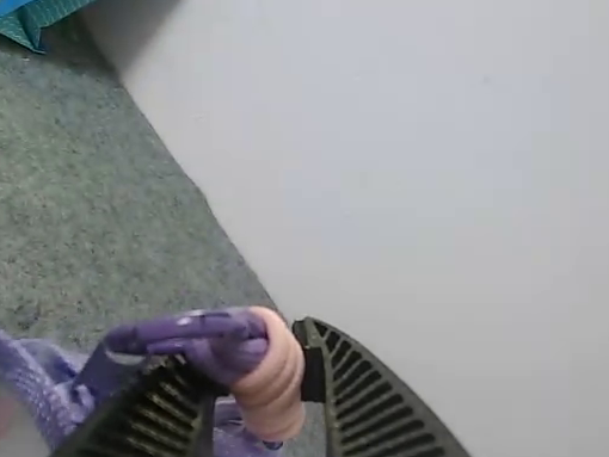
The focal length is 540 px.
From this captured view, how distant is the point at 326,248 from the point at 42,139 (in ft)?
0.88

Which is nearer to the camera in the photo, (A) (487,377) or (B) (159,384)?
(B) (159,384)

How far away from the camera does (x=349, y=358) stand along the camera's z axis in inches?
4.27

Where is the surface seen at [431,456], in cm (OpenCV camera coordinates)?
(1.9, 3.5, 8.4)

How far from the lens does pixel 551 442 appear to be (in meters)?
0.45

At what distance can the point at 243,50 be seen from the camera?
19.76 inches

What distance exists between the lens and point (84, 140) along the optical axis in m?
0.49

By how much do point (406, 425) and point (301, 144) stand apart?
0.42 m

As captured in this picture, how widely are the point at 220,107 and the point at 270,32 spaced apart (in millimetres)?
87

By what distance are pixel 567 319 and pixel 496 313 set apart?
0.172ft

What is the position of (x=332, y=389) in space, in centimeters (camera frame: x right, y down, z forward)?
(0.5, 3.0, 10.1)

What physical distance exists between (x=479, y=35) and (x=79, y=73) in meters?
0.39

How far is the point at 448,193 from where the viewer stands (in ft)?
1.47

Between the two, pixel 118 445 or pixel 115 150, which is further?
pixel 115 150

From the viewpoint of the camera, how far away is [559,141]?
397 mm

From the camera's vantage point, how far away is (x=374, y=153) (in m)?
0.47

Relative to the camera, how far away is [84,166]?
472 millimetres

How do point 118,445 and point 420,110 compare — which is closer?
point 118,445

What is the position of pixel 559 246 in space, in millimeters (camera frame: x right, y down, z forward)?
(192, 13, 414)

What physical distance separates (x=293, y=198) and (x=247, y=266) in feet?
0.27

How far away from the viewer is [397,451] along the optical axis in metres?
0.09
